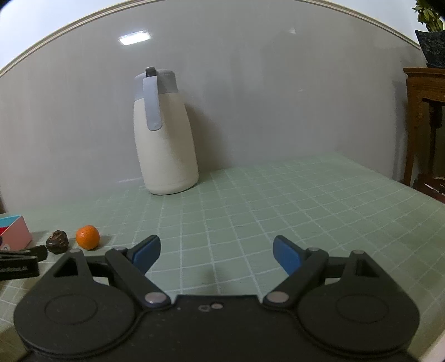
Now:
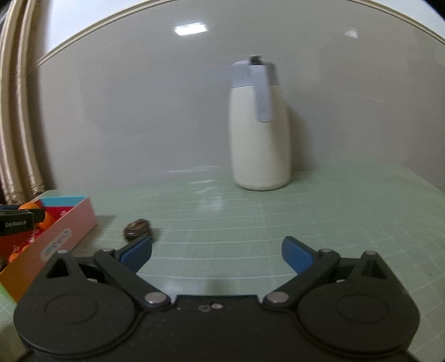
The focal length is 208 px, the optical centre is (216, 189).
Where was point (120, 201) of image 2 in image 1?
[52, 217]
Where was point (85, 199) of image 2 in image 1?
[19, 218]
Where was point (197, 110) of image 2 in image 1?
[112, 124]
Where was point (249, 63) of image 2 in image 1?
[146, 75]
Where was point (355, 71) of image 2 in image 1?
[268, 65]
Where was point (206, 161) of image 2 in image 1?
[125, 172]
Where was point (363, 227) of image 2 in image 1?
[259, 219]
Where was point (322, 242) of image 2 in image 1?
[209, 237]
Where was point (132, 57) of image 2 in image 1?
[58, 80]
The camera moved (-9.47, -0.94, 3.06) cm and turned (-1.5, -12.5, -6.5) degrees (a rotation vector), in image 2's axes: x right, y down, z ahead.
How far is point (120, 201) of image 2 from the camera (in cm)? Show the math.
Same point in image 1: (52, 217)
Lens distortion: too large to triangulate
Estimated depth ~ 43.9 cm
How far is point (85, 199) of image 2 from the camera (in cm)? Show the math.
Same point in image 1: (19, 218)
Lens distortion: too large to triangulate
Estimated depth ~ 31.3 cm
